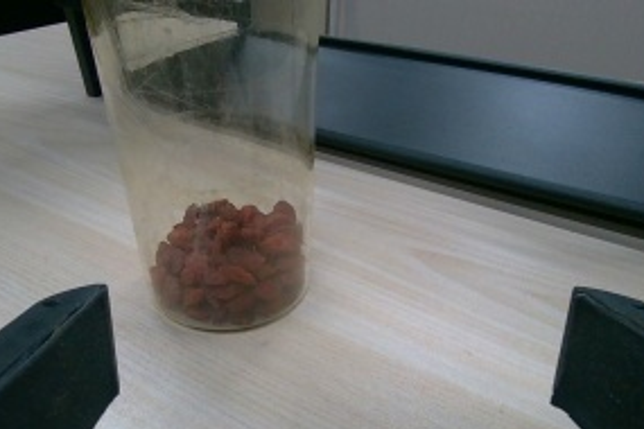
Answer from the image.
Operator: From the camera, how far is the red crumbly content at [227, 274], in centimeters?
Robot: 16.5
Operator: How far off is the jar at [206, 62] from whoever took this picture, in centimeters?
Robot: 12.7
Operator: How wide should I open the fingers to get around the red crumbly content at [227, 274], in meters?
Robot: 0.052
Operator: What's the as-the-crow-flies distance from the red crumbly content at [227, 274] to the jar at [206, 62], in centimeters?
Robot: 6.7
